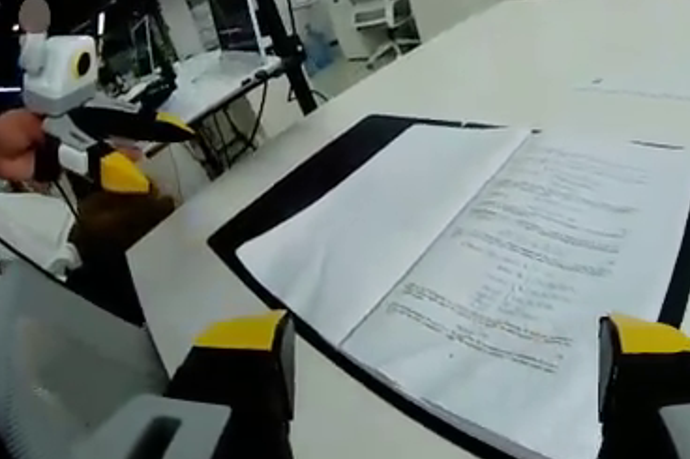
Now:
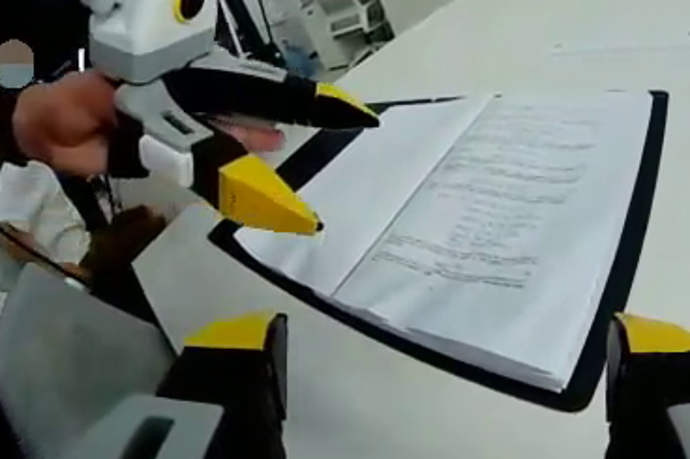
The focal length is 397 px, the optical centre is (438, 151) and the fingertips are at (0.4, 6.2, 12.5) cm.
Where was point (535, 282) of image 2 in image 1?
[567, 368]
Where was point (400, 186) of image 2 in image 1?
[421, 224]
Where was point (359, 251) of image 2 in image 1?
[373, 297]
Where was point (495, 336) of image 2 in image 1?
[519, 423]
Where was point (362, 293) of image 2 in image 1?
[375, 348]
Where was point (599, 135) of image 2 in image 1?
[641, 198]
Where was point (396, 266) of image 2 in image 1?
[414, 324]
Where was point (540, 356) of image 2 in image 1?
[562, 451]
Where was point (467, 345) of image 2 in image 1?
[487, 429]
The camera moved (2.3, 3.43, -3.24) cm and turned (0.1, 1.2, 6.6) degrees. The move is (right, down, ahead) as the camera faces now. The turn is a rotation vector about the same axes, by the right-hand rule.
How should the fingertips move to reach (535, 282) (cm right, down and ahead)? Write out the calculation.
Same point in image 1: (567, 368)
Lens distortion: too large to triangulate
Depth ≈ 22.8 cm
Right of the camera ≈ 5.9 cm
Down from the camera ≈ 8.0 cm
From the fingertips = (right, down, depth) - fingertips = (5.9, 8.0, 22.8) - (0.4, 6.2, 12.5) = (5.5, 1.8, 10.3) cm
If I closed now, would that point be between the fingertips? no
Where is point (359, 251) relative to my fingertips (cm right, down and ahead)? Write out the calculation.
Same point in image 1: (373, 297)
Lens distortion: too large to triangulate
Depth ≈ 31.5 cm
Right of the camera ≈ -6.6 cm
Down from the camera ≈ 8.3 cm
From the fingertips = (right, down, depth) - fingertips = (-6.6, 8.3, 31.5) - (0.4, 6.2, 12.5) = (-7.0, 2.1, 19.0) cm
If I closed now, would that point be between the fingertips? no
